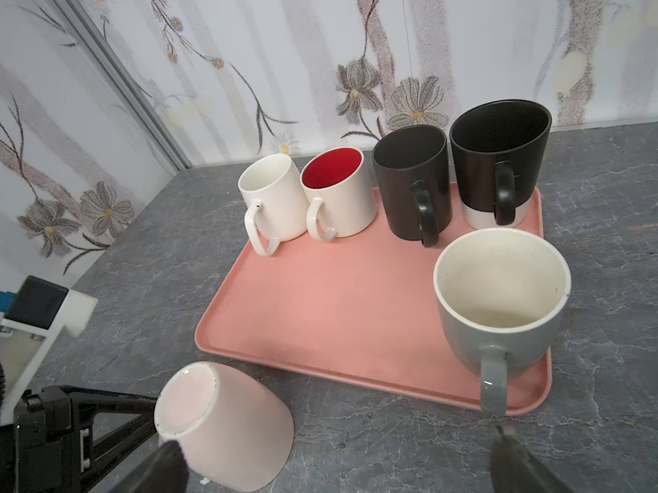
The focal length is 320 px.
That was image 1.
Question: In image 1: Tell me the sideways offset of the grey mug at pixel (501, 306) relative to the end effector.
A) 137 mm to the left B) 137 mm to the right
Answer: B

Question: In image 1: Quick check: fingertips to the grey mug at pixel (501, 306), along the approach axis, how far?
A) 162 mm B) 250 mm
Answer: A

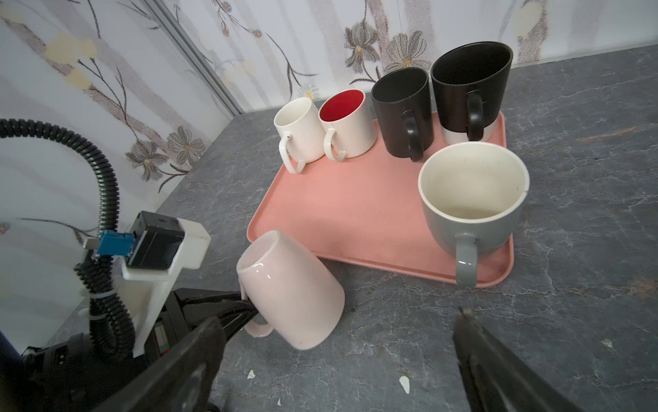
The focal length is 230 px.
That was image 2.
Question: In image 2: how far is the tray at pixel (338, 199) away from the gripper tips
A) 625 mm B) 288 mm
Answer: B

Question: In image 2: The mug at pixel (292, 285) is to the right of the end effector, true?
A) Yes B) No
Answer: B

